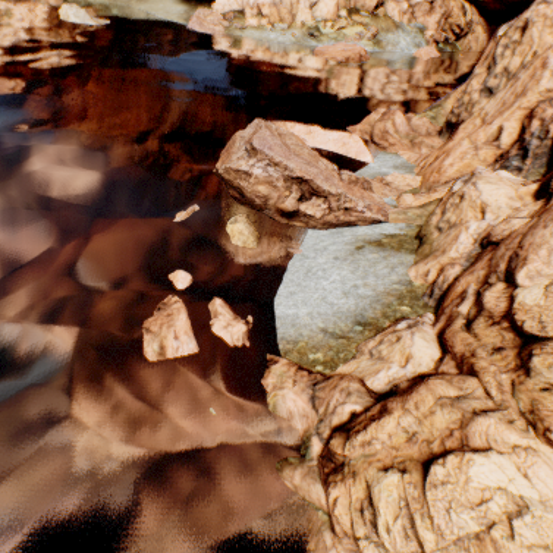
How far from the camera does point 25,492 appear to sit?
6965 millimetres

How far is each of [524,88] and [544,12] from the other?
143 inches

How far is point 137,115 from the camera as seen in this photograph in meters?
19.1

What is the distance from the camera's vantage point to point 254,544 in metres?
7.21

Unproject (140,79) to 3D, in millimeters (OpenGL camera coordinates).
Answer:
(-7199, 10366, -22986)

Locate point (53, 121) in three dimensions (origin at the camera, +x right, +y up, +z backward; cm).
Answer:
(-890, 619, -1716)

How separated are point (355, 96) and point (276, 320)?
19886 millimetres

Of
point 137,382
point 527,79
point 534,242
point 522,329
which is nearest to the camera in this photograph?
point 522,329

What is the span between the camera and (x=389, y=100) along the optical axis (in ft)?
88.1

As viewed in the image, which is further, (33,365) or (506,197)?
(506,197)

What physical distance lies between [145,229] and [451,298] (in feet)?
25.3

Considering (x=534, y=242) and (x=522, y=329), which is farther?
(x=534, y=242)

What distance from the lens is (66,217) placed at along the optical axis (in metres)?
12.4

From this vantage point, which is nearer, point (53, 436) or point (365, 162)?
point (53, 436)

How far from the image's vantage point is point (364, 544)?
20.8 ft

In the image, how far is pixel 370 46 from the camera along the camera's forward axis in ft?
127

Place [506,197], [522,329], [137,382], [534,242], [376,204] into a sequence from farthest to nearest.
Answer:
[376,204], [506,197], [137,382], [534,242], [522,329]

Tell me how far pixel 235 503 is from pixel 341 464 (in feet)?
5.90

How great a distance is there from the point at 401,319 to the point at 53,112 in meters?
16.0

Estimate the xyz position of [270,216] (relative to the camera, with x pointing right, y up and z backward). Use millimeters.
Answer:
(-233, 1866, -14187)

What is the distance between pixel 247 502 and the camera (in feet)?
25.0

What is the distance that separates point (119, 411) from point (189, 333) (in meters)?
2.05

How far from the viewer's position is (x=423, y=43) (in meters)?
41.8
